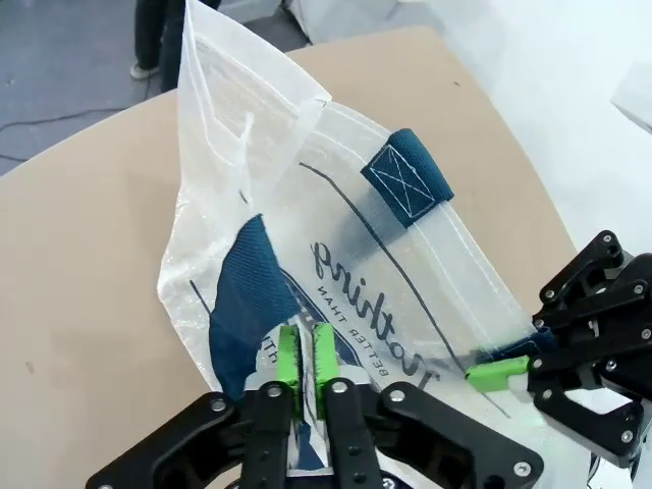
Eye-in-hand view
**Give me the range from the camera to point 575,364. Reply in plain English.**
Point 575,364 sits about 5.2 inches away.

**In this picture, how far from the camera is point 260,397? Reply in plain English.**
That's 4.1 inches.

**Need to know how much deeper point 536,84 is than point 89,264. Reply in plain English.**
About 20.9 inches.

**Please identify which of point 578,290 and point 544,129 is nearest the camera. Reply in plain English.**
Point 578,290, by the look of it.

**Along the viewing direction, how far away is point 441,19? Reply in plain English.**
39.7 inches, roughly.

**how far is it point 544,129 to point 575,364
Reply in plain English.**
About 38.9 inches.

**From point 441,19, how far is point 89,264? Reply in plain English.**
Roughly 48.5 inches.

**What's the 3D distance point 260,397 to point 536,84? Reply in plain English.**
I'd say 42.2 inches.

